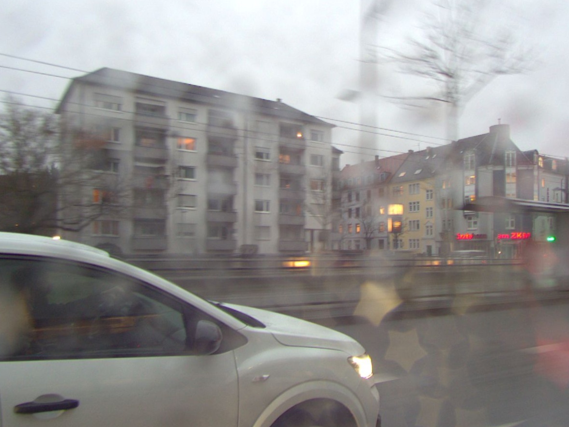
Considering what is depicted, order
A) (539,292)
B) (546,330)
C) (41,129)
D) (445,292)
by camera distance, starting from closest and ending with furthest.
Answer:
1. (546,330)
2. (445,292)
3. (539,292)
4. (41,129)

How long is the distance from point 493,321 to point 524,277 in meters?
5.40

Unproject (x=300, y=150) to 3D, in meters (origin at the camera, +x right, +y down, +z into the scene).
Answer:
(1.75, -6.61, 52.79)

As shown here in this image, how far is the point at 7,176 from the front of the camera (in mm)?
31144

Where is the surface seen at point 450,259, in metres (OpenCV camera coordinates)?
(4.38, 1.16, 12.62)

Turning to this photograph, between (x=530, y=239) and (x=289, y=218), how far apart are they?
37.6 m

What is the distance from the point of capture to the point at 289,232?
5275cm

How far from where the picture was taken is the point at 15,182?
37187 mm

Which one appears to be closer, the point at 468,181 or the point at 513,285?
the point at 513,285

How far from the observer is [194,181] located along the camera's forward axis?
150ft

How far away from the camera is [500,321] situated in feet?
28.8

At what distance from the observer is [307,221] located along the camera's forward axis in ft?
173

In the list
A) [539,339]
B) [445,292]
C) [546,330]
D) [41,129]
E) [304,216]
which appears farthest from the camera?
[304,216]

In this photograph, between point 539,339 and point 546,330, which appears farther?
point 546,330

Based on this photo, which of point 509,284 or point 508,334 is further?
point 509,284

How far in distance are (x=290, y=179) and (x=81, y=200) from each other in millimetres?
22326

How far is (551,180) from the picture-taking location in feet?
259

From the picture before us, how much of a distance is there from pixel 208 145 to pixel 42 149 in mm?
14925

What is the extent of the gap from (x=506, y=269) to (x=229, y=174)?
38.4 m

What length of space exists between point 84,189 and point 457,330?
3830 centimetres

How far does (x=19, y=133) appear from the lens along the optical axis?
103 ft

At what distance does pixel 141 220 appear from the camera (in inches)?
1733

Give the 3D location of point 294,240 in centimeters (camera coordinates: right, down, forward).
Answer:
(105, 278, 5108)
